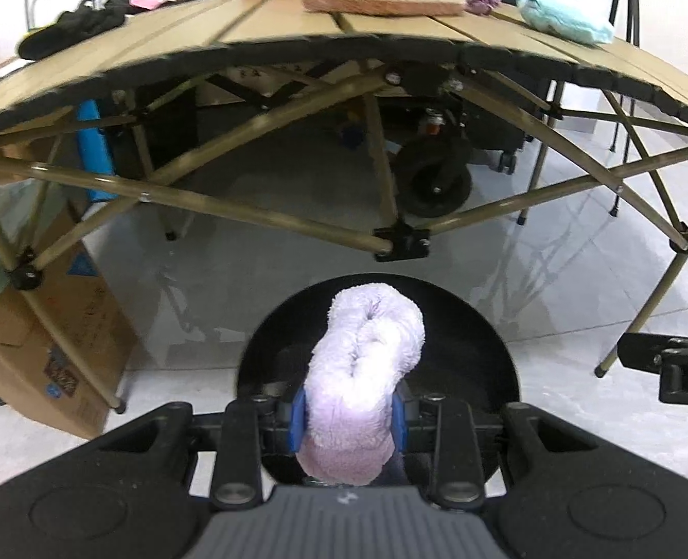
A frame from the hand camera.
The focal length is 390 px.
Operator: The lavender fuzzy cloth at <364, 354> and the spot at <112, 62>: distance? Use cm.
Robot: 18.3
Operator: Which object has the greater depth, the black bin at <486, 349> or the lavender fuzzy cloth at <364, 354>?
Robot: black bin
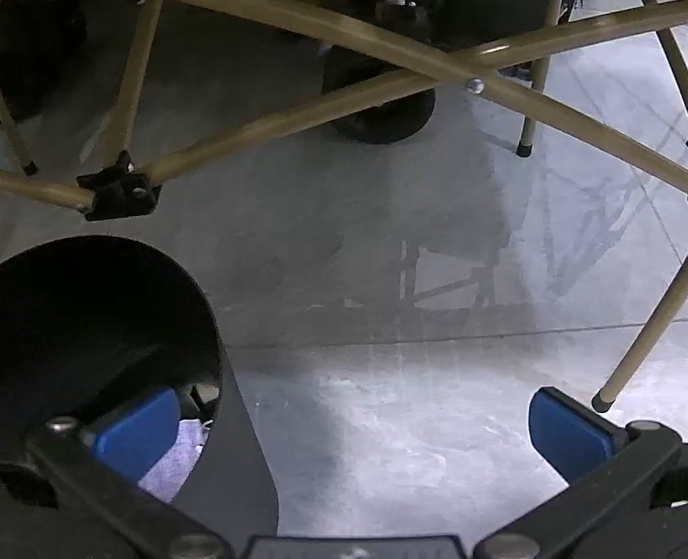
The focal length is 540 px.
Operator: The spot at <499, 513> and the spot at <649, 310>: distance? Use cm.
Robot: 33.4
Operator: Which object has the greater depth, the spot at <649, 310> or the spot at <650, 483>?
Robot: spot at <649, 310>
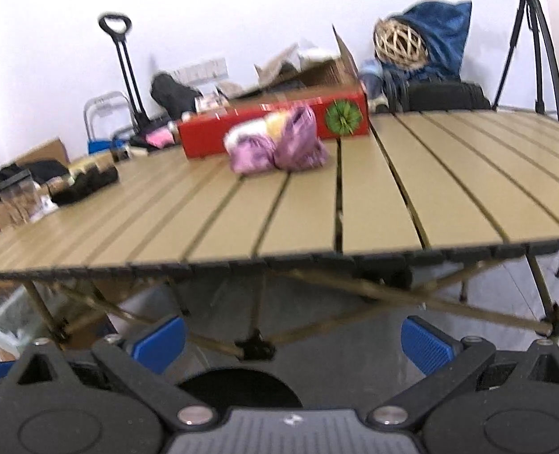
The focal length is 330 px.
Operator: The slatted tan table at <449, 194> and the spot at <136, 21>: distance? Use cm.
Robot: 148.0
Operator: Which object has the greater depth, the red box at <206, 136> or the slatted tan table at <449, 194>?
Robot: red box
